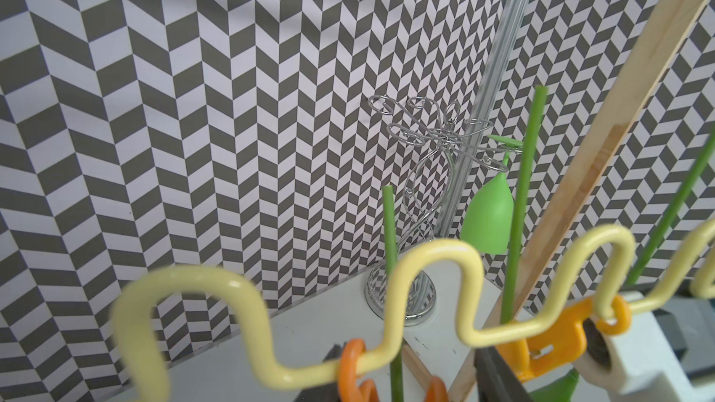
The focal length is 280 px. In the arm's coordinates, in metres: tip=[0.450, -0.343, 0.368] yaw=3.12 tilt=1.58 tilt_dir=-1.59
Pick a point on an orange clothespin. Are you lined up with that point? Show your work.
Orange clothespin: pixel (358, 394)
Spot straight below the gripper: (397, 353)
Offset right in the picture ≈ -0.013 m
Offset up in the picture ≈ -0.019 m
Picture right, in the arm's axes = (cos(yaw), sin(yaw)) = (cos(3.12), sin(3.12)) = (-1.000, 0.022)
Picture up, in the arm's axes = (-sin(yaw), cos(yaw)) = (-0.022, -1.000)
Move = offset right × picture right + offset up × picture up = -0.013 × (-1.000, 0.022) + (-0.019) × (-0.022, -1.000) = (0.013, 0.019) m
Target = tip + move = (0.450, -0.343) + (0.013, 0.019) = (0.463, -0.324) m
Length of the move = √(0.013² + 0.019²) = 0.023 m
Lined up (within 0.02 m)? 0.023 ≥ 0.02, so no
